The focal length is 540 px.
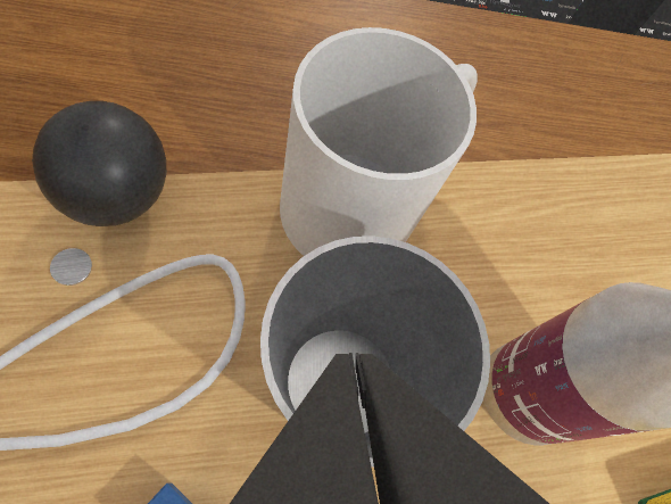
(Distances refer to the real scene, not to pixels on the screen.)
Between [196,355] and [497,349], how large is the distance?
0.170 m

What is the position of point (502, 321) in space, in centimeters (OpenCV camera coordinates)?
(10.0, 4.2, 32.5)

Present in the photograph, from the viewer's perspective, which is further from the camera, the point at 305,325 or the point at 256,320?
the point at 256,320

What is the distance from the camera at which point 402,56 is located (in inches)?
10.55

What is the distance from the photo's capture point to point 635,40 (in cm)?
44.1

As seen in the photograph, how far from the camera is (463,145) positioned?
0.779 feet

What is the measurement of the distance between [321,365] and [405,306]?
0.064 m

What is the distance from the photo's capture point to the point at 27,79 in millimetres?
344

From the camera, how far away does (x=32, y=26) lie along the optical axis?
0.360 m

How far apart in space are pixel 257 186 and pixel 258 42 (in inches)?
4.63

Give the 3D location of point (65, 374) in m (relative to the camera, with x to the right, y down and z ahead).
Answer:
(-0.139, 0.063, 0.276)

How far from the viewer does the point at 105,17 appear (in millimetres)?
372

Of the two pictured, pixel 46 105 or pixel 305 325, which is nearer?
pixel 305 325

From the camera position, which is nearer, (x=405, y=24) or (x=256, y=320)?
(x=256, y=320)

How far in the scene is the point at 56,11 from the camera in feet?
1.207

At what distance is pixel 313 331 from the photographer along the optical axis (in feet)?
0.957

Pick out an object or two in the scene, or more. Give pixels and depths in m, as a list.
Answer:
- bottle [596,369]: 0.209 m
- coin [71,266]: 0.297 m
- ball [99,163]: 0.259 m
- cup [379,319]: 0.282 m
- mug [373,126]: 0.321 m

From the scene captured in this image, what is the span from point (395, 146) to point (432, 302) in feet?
0.394
